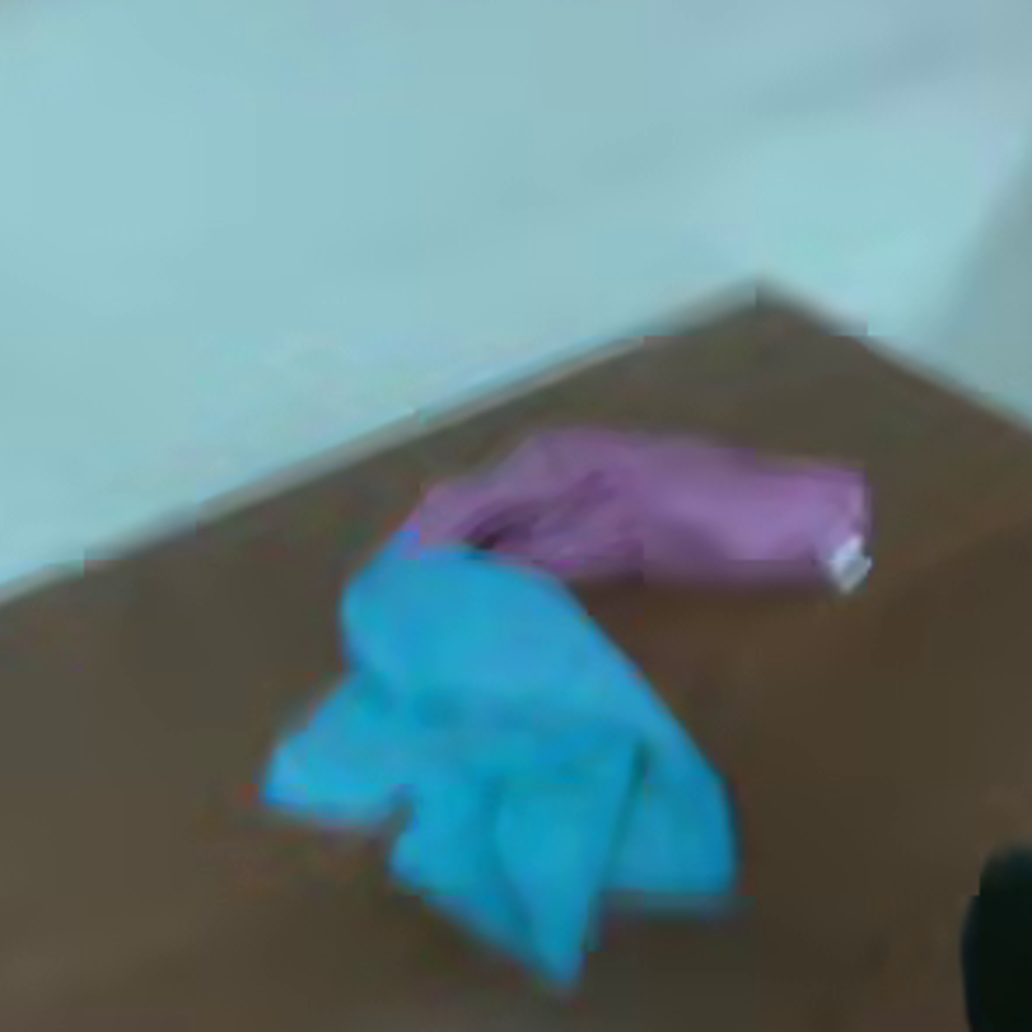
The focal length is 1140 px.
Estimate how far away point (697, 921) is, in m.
0.474
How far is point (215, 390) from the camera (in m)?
0.803
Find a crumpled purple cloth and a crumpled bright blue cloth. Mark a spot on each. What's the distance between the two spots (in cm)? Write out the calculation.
Crumpled purple cloth: at (648, 505), depth ≈ 64.0 cm
Crumpled bright blue cloth: at (512, 746), depth ≈ 54.5 cm
Gap across the image ≈ 14.4 cm
Depth gap = 64.0 - 54.5 = 9.5 cm
Distance = sqrt(gap across the image^2 + depth gap^2) = sqrt(14.4^2 + 9.5^2) = 17.3 cm
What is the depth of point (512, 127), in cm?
78.4
